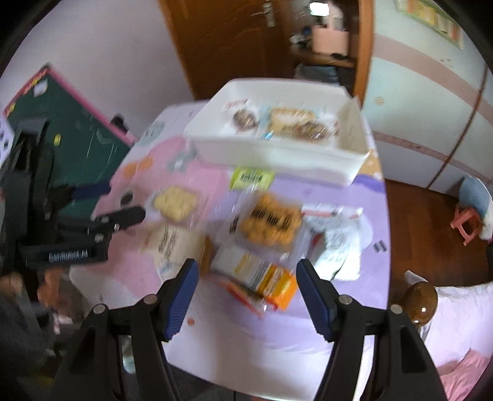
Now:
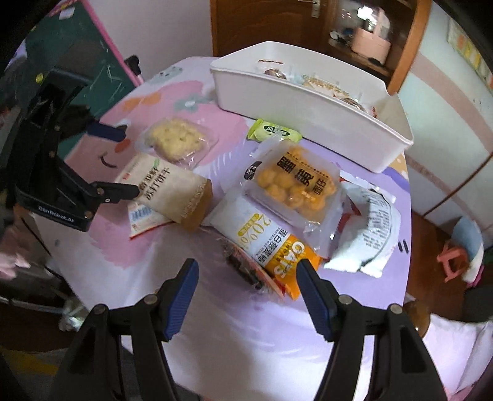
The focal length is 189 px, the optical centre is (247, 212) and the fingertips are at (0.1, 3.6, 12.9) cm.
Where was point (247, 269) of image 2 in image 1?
[245, 295]
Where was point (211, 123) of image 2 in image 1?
[199, 181]
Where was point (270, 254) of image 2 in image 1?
[259, 282]
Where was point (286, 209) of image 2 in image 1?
[264, 247]
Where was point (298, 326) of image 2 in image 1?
[293, 327]
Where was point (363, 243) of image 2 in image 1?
[325, 262]
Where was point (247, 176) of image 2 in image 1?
[231, 230]
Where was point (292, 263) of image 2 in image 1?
[275, 286]
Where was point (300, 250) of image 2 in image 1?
[280, 275]
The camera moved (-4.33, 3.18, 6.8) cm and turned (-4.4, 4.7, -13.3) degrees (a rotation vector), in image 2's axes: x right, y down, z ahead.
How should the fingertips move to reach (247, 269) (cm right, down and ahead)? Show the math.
In image 1: (245, 295)
Lens distortion: small
With the camera's turn undone = (245, 295) rotated by (4.4, -4.7, 13.3) degrees = (213, 275)
Shift in x = 213 - 247 = -34 px
Pixels from centre = 213 - 247 = -34 px
Depth = (focal length * move right - pixels from centre * move ahead) / shift = (189 * (-4.33) - (-34) * 6.8) / (-34) = (-818.37 - (-231.2)) / (-34) = -587.17 / (-34) = 17.3 cm
Right of the camera ~ 0.0 cm
Down from the camera ~ 5.4 cm
Offset = (right, down, depth) - fingertips = (0.0, 5.4, 17.3) - (0.1, 3.6, 12.9) = (-0.1, 1.8, 4.4) cm
Would closing now pinch that exact spot? no
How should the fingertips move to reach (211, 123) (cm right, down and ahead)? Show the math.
In image 1: (199, 181)
Lens distortion: too large to triangulate
Estimated depth ~ 27.3 cm
Right of the camera ~ -5.7 cm
Down from the camera ~ -14.2 cm
Offset = (right, down, depth) - fingertips = (-5.7, -14.2, 27.3) - (0.1, 3.6, 12.9) = (-5.8, -17.8, 14.4) cm
Would closing now pinch that exact spot? no
